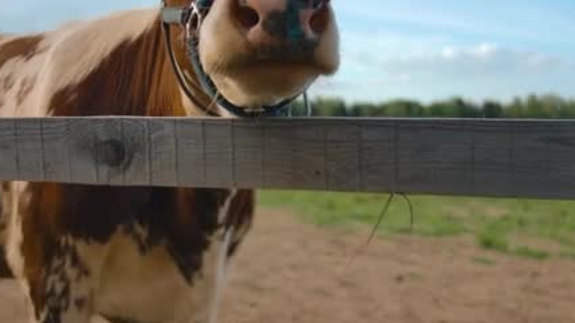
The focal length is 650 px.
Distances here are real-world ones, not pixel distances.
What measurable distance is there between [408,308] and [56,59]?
3.75m

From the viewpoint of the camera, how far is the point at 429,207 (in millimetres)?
11555

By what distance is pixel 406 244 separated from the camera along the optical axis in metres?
7.99

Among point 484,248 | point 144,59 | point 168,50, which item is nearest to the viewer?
point 168,50

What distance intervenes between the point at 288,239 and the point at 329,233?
2.27ft

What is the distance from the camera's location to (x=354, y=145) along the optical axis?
130cm

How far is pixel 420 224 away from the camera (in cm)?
960

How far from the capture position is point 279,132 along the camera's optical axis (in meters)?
1.38

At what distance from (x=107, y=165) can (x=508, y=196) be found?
0.87 meters

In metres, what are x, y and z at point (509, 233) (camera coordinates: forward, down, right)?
(8.80, 0.98, 3.02)

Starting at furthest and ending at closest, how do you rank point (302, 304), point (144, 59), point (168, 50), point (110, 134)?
point (302, 304) > point (144, 59) > point (168, 50) > point (110, 134)

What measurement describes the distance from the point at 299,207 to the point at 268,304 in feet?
19.1

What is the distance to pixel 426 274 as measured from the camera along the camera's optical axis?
6.53m

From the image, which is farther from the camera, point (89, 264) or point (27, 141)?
point (89, 264)

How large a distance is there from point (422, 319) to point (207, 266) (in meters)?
3.06

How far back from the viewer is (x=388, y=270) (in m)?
6.71

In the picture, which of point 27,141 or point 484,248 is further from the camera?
point 484,248

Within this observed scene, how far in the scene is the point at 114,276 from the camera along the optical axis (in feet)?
8.08

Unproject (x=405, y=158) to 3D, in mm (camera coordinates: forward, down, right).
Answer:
(1258, -5, 228)

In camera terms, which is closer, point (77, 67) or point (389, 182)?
point (389, 182)

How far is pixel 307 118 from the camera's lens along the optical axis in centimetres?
133

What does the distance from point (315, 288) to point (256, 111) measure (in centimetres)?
470

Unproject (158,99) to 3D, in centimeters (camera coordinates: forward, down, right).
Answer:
(237, -22, -46)
